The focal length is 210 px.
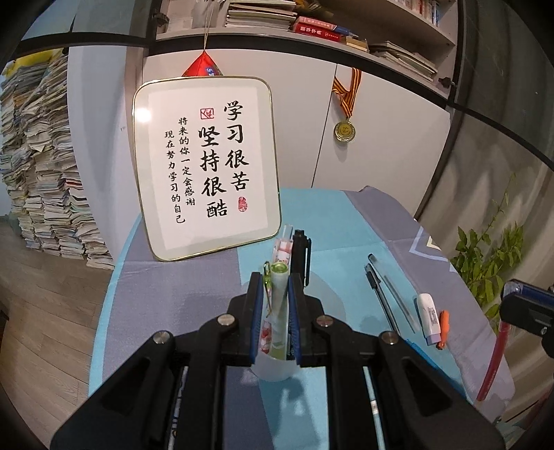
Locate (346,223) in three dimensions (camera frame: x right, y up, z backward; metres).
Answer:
(0.128, 0.005, -0.384)

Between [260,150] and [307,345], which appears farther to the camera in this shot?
[260,150]

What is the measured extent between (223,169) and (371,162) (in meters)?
0.562

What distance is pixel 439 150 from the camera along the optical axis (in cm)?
63.7

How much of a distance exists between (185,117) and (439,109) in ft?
2.727

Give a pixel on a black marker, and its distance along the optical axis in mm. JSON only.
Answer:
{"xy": [300, 254], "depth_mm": 149}

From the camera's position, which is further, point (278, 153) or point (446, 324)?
point (278, 153)

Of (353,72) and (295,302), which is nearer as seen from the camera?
(295,302)

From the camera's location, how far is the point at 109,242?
24.57 inches

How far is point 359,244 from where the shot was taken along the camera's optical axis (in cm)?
34.0

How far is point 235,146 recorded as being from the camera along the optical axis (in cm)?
26.7

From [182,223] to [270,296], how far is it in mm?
183

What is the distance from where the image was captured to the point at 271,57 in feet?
1.356

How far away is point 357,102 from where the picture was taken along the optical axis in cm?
51.4

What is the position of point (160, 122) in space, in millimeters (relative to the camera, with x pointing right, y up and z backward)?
(-147, 130, -212)

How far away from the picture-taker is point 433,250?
351mm

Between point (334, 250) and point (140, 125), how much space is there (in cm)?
32.9

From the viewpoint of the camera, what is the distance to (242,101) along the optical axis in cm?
25.4
